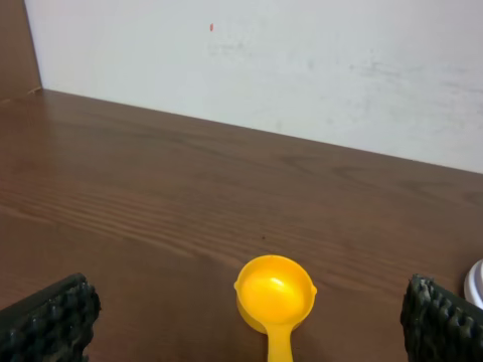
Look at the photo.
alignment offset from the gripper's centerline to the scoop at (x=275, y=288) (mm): 20 to the right; 148 down
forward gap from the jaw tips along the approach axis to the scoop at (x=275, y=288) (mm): 156
